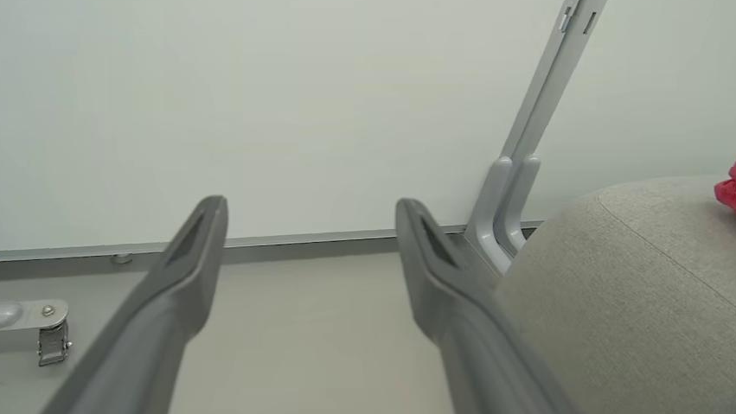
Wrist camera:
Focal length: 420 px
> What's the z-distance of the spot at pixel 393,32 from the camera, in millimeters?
The camera is 625 mm from the spot at pixel 393,32.
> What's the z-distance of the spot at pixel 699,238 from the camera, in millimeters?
The camera is 487 mm from the spot at pixel 699,238.
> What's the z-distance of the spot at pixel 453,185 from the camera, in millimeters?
The camera is 843 mm from the spot at pixel 453,185.
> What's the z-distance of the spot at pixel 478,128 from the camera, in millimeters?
The camera is 785 mm from the spot at pixel 478,128.
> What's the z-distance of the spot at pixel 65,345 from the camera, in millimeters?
The camera is 540 mm from the spot at pixel 65,345.
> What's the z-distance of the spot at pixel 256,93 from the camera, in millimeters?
The camera is 597 mm from the spot at pixel 256,93.
